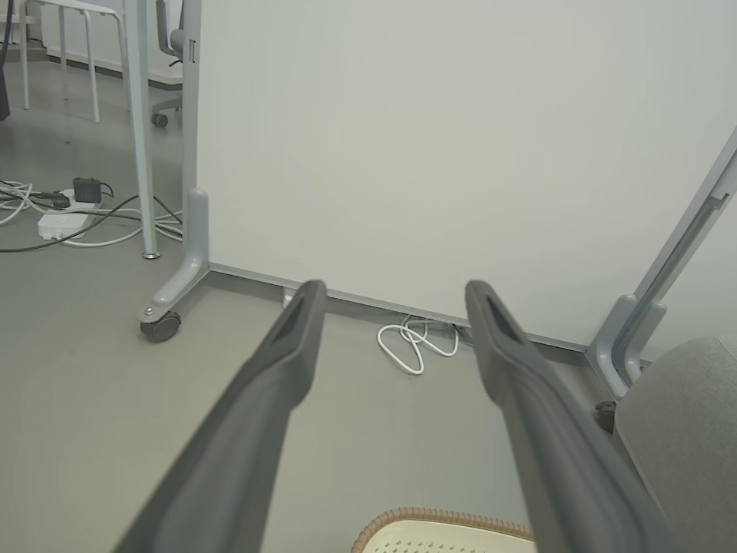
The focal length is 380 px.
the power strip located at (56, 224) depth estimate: 97.1 centimetres.
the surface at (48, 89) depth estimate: 203.7 centimetres.
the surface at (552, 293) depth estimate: 79.8 centimetres.
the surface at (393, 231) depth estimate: 77.0 centimetres.
